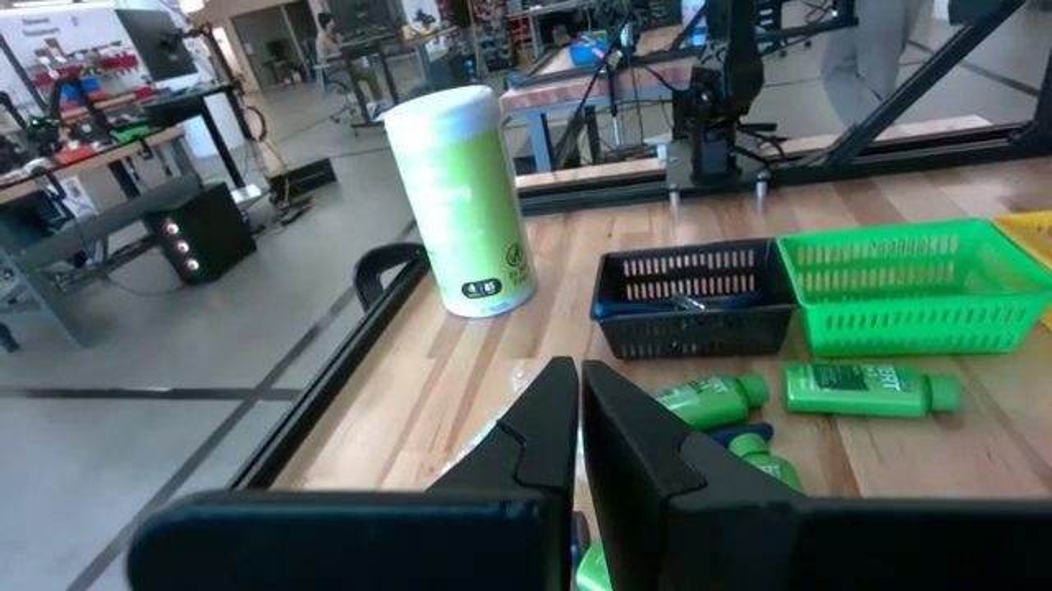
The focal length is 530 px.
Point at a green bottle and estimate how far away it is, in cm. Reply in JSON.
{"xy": [872, 391], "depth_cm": 33.5}
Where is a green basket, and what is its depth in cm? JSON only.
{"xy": [875, 281], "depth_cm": 45.1}
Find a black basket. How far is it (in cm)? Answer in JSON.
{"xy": [720, 270], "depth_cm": 48.4}
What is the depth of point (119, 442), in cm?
205.8
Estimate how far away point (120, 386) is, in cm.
243.7
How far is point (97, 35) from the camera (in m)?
3.517
